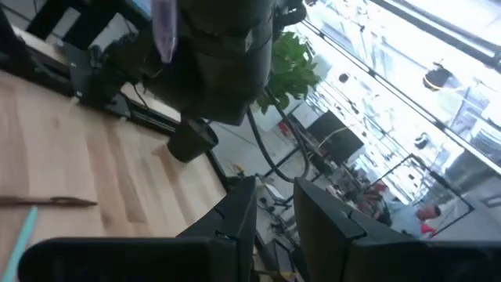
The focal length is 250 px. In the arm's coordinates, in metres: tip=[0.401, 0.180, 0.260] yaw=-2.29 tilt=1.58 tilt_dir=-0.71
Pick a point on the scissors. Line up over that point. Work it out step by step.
Scissors: at (8, 200)
Spot straight below the gripper: below the picture
Gap right in the picture ≈ -0.119 m
Gap up in the picture ≈ 0.155 m
Picture right, in the arm's axes = (cos(yaw), sin(yaw)) = (cos(-2.29), sin(-2.29)) = (-0.659, -0.752)
Picture up, in the arm's axes = (-sin(yaw), cos(yaw)) = (0.752, -0.659)
Move = gap right × picture right + gap up × picture up = -0.119 × (-0.659, -0.752) + 0.155 × (0.752, -0.659) = (0.195, -0.013) m
Goal = tip + move = (0.401, 0.180) + (0.195, -0.013) = (0.596, 0.167) m
Length of the move = √(0.195² + (-0.013)²) = 0.195 m
Lined up before the move (within 0.02 m)? 0.195 ≥ 0.02, so no
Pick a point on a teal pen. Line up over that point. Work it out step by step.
Teal pen: at (28, 226)
Spot straight below the gripper: below the picture
Gap right in the picture ≈ -0.082 m
Gap up in the picture ≈ 0.142 m
Picture right, in the arm's axes = (cos(yaw), sin(yaw)) = (cos(-2.29), sin(-2.29)) = (-0.659, -0.752)
Picture up, in the arm's axes = (-sin(yaw), cos(yaw)) = (0.752, -0.659)
Move = gap right × picture right + gap up × picture up = -0.082 × (-0.659, -0.752) + 0.142 × (0.752, -0.659) = (0.161, -0.032) m
Goal = tip + move = (0.401, 0.180) + (0.161, -0.032) = (0.562, 0.148) m
Length of the move = √(0.161² + (-0.032)²) = 0.164 m
Lined up before the move (within 0.02 m)? 0.164 ≥ 0.02, so no
